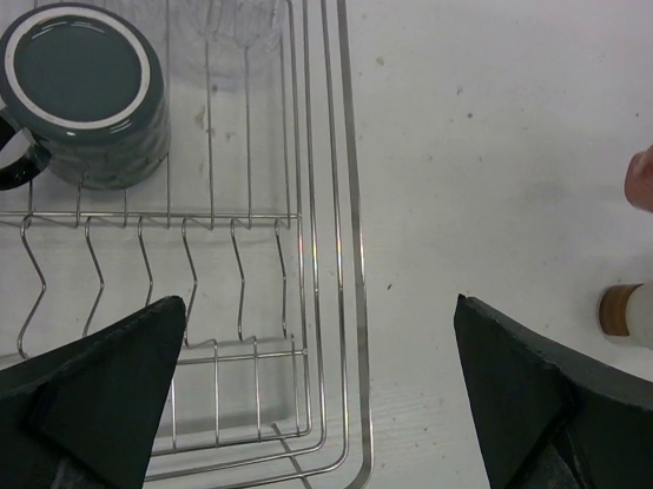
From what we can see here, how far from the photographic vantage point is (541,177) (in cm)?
49.1

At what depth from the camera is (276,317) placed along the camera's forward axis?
38.4 cm

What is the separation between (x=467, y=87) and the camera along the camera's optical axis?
475mm

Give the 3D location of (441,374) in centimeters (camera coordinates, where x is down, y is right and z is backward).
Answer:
(12.1, 10.8, -42.3)

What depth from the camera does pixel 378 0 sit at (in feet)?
1.50

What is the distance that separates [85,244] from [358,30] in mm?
311

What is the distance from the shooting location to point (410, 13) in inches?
18.33

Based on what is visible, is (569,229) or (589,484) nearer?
(589,484)

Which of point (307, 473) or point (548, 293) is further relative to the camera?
point (548, 293)

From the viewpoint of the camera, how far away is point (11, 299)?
32.9 centimetres

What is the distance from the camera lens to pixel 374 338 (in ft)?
1.34

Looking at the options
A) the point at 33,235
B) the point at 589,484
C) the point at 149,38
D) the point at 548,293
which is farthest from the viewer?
the point at 548,293

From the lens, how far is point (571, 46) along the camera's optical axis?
530 mm

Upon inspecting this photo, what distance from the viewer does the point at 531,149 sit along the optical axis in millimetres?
491

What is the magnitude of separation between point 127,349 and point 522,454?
0.09 m

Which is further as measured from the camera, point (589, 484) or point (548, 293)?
point (548, 293)

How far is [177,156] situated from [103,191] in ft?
0.20

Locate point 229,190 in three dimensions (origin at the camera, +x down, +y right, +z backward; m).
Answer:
(-0.045, -0.081, -0.386)

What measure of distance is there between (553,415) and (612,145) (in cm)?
55.6

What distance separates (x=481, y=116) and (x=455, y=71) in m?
0.05

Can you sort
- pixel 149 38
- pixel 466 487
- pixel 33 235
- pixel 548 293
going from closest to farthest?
pixel 33 235
pixel 149 38
pixel 466 487
pixel 548 293

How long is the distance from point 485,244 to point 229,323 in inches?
10.24

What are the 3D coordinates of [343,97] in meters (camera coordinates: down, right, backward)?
(-0.137, 0.016, -0.430)
